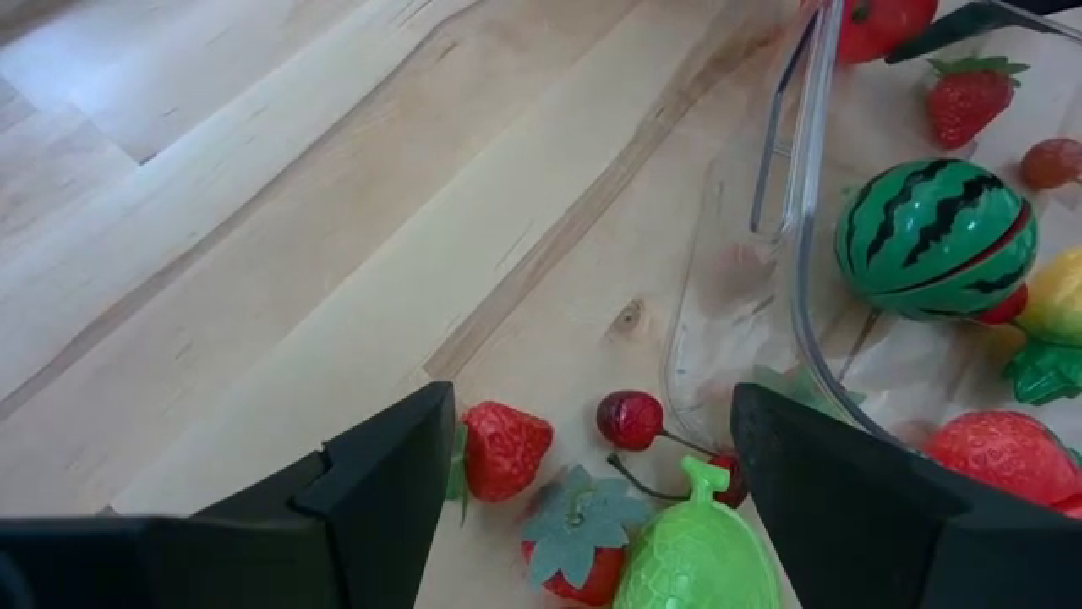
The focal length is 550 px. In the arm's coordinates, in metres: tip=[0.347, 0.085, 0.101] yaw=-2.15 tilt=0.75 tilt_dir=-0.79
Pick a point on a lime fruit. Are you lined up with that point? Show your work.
Lime fruit: pixel (702, 550)
Spot straight below the gripper: (536, 451)
Error right in the image ≈ 0.048 m
Error up in the image ≈ -0.030 m
Image right, in the arm's axes = (cos(yaw), sin(yaw)) = (cos(-2.15), sin(-2.15)) = (-0.547, -0.837)
Image up, in the arm's axes = (-sin(yaw), cos(yaw)) = (0.837, -0.547)
Move = error right * image right + error up * image up = 0.048 * (-0.547, -0.837) + (-0.030) * (0.837, -0.547) = (-0.051, -0.024) m
Goal = tip + move = (0.347, 0.085) + (-0.051, -0.024) = (0.296, 0.061) m
Distance to move = sqrt((-0.051)^2 + (-0.024)^2) = 0.056 m
Lined up (within 0.02 m)? 0.056 >= 0.02, so no
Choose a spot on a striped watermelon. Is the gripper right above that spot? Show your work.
Striped watermelon: pixel (934, 237)
Spot straight below the gripper: (536, 451)
Error right in the image ≈ 0.131 m
Error up in the image ≈ 0.068 m
Image right, in the arm's axes = (cos(yaw), sin(yaw)) = (cos(-2.15), sin(-2.15)) = (-0.547, -0.837)
Image up, in the arm's axes = (-sin(yaw), cos(yaw)) = (0.837, -0.547)
Move = error right * image right + error up * image up = 0.131 * (-0.547, -0.837) + 0.068 * (0.837, -0.547) = (-0.015, -0.147) m
Goal = tip + move = (0.347, 0.085) + (-0.015, -0.147) = (0.332, -0.062) m
Distance to move = sqrt((-0.015)^2 + (-0.147)^2) = 0.148 m
Lined up (within 0.02 m)? 0.148 >= 0.02, so no
